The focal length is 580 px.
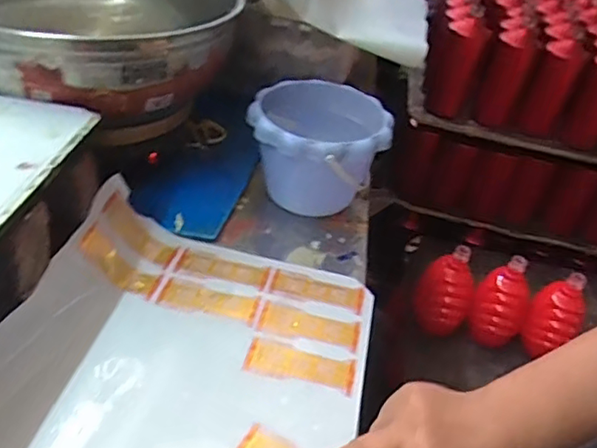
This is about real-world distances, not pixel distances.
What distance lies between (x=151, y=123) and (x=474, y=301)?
25.60 inches

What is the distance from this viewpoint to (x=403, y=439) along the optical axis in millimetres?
387

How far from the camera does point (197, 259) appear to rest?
0.584m

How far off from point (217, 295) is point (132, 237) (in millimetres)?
102

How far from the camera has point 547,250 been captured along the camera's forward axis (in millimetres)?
1345

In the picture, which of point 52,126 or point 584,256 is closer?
point 52,126

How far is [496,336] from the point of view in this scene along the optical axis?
1.012m

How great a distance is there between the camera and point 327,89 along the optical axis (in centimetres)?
66.8

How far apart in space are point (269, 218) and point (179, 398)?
0.850 ft

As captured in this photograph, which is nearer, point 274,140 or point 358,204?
point 274,140

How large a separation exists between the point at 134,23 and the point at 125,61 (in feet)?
0.290

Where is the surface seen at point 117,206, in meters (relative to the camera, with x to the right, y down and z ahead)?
(-0.172, -0.017, 0.552)

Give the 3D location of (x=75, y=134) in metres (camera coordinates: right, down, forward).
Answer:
(-0.187, -0.075, 0.488)

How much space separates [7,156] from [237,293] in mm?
229

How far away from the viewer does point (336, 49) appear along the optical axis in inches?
30.48

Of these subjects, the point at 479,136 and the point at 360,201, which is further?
the point at 479,136

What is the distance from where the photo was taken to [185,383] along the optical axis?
46.9 cm

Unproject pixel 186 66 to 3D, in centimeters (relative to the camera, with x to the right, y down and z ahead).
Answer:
(-10.6, -15.0, 55.1)

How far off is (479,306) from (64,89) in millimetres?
763

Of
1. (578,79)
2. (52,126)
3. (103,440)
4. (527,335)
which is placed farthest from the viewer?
(578,79)

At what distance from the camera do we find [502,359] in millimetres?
1013

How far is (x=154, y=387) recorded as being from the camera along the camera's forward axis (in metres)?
0.460

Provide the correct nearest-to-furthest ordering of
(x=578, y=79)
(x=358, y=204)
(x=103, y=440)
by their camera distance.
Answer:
1. (x=103, y=440)
2. (x=358, y=204)
3. (x=578, y=79)
